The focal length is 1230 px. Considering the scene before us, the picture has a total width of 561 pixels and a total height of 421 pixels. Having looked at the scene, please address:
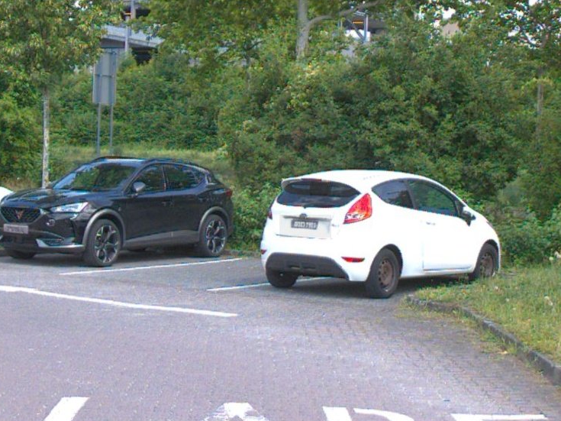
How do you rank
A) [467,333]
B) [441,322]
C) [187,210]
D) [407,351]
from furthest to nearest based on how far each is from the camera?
1. [187,210]
2. [441,322]
3. [467,333]
4. [407,351]

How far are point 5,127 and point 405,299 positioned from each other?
64.1 feet

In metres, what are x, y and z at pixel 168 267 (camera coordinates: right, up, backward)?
(-1.63, -0.78, -17.85)

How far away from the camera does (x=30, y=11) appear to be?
65.9 ft

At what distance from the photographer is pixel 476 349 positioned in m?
10.5

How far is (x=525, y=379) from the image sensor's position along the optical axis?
9154 millimetres

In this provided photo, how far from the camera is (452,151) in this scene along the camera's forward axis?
24569mm

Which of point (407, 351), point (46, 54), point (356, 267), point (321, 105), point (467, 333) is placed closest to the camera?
point (407, 351)

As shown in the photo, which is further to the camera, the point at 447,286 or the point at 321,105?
the point at 321,105

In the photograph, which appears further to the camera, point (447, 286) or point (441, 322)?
point (447, 286)

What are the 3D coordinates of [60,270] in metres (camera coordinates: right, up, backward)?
(-2.98, -0.77, -16.66)

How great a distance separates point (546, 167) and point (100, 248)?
31.3 feet

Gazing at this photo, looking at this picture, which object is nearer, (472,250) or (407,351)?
(407,351)

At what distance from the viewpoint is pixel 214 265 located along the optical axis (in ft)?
60.2

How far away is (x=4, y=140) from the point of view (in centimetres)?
3144

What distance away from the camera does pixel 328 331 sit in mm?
11495

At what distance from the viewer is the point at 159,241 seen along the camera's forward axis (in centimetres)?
1895

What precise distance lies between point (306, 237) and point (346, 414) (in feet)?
23.9

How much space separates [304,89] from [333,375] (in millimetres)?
17450

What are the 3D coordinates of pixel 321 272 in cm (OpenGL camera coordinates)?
(49, -72, -1512)

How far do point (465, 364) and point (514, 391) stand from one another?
118 cm

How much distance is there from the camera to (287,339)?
10945 mm

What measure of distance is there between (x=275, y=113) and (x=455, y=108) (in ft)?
13.6
